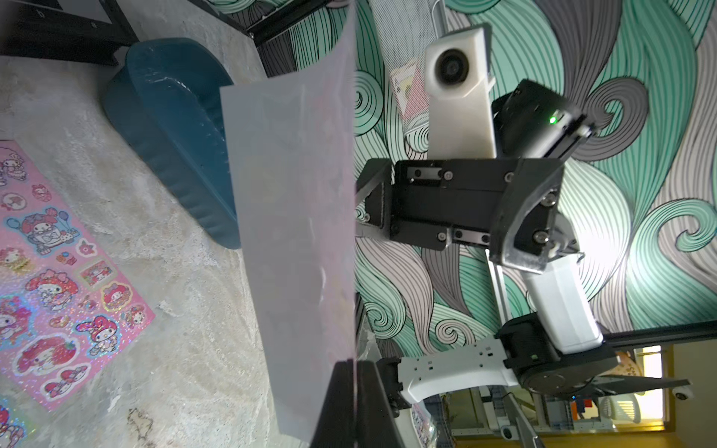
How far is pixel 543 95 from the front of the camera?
214mm

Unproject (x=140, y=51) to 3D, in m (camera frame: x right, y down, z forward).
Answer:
(-0.209, -0.163, 0.246)

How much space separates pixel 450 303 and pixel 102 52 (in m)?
0.858

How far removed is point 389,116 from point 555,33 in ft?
1.240

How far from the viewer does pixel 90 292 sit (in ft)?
0.695

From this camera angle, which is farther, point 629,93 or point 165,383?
point 629,93

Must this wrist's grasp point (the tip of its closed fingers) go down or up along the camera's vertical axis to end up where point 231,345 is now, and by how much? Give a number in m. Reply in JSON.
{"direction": "down", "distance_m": 0.093}

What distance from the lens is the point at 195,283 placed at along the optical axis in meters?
0.304

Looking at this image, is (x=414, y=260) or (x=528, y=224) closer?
(x=528, y=224)

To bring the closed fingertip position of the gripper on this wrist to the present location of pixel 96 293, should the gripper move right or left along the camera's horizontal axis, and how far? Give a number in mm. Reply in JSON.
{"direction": "left", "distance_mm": 221}

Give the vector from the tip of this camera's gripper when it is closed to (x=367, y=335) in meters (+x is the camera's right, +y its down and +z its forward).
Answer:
(0.041, 0.255, 0.671)

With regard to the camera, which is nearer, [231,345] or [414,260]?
[231,345]

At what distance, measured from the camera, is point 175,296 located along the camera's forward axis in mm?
278

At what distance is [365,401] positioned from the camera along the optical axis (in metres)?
0.072

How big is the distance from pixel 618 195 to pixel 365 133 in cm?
62.7

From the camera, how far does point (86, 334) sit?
20.2 centimetres

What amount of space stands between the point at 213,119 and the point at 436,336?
822 mm

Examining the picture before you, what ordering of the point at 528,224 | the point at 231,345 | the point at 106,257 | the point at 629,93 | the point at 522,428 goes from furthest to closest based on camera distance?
the point at 522,428 → the point at 629,93 → the point at 231,345 → the point at 106,257 → the point at 528,224

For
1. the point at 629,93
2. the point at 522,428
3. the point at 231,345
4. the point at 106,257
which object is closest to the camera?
the point at 106,257

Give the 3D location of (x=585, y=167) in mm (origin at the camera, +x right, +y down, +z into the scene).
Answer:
(552, -136, 597)

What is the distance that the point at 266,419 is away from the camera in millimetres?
349

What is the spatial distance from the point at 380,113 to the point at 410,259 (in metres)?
0.398

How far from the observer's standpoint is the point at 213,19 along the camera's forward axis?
1.571 ft

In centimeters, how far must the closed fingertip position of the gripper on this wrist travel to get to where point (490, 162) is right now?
16.4

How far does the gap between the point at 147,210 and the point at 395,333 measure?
771mm

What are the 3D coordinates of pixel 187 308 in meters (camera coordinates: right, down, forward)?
(-0.190, 0.086, 0.287)

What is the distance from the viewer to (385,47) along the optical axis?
544 millimetres
